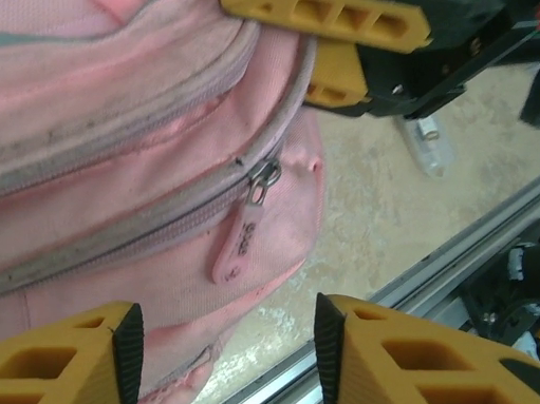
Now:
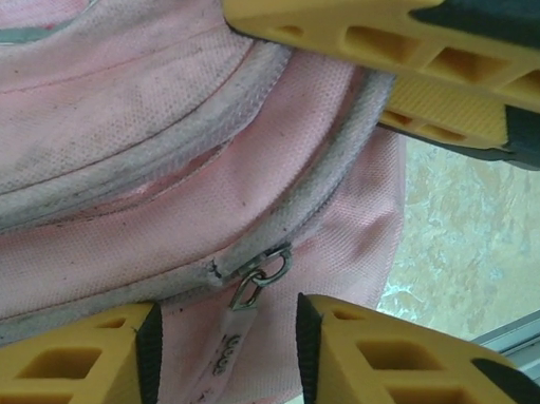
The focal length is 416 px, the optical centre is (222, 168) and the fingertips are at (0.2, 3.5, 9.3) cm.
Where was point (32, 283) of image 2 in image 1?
[103, 200]
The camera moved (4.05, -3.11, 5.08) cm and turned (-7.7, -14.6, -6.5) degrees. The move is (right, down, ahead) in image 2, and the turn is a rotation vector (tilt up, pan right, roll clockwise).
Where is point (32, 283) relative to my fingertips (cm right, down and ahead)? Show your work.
Match in image 1: (103, 200)
Lens distortion: small
With the camera's turn undone = (103, 200) rotated by (7.7, 14.6, 6.5) degrees = (212, 136)
Shift in x = 212 - 32 = 180 px
Pixels from centre = 212 - 222 = -10 px
Depth = (focal length × move right - pixels from centre × move ahead) / shift = (416 × 4.05 - (-10) × 5.08) / 180 = (1684.8 - (-50.8)) / 180 = 1735.6 / 180 = 9.6 cm
Right of the camera = (x - centre x) × depth / focal length = (32 - 222) × 9.6 / 416 = -4.4 cm
Down from the camera = (y - centre y) × depth / focal length = (283 - 168) × 9.6 / 416 = 2.7 cm
Offset = (right, down, depth) - fingertips = (-4.4, 2.7, 9.6) - (0.2, 3.5, 9.3) = (-4.6, -0.8, 0.3) cm
Between the fingers? maybe
